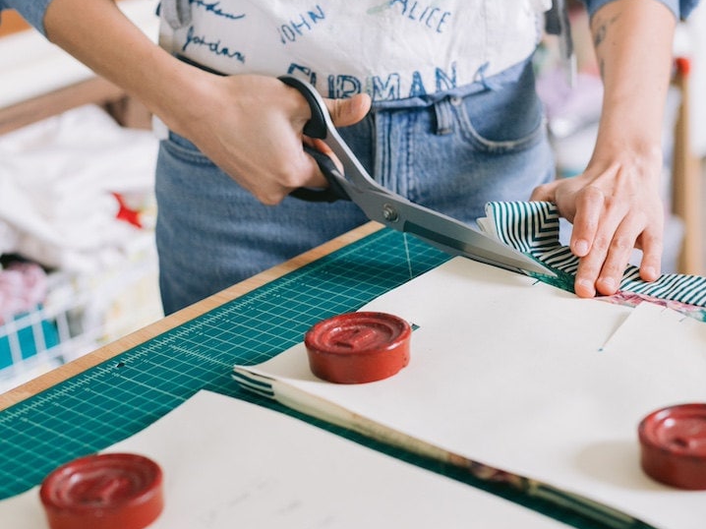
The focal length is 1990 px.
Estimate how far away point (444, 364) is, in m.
1.369
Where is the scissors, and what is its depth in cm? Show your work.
Location: (395, 203)
Edges: (279, 78), (554, 275)
Span in the image = sqrt((554 - 279)^2 + (275 - 78)^2) = 338 px
True span ≈ 26.0 cm
Distance from the camera = focal length * true span / span in the image = 1990 * 26.0 / 338 = 153.1 cm
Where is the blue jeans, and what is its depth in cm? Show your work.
Location: (396, 158)
Edges: (159, 244), (542, 123)
Span in the image = sqrt((542 - 159)^2 + (244 - 123)^2) = 402 px
True span ≈ 33.5 cm
Distance from the camera = focal length * true span / span in the image = 1990 * 33.5 / 402 = 165.8 cm
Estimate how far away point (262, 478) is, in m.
1.258
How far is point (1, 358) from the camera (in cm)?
218.0
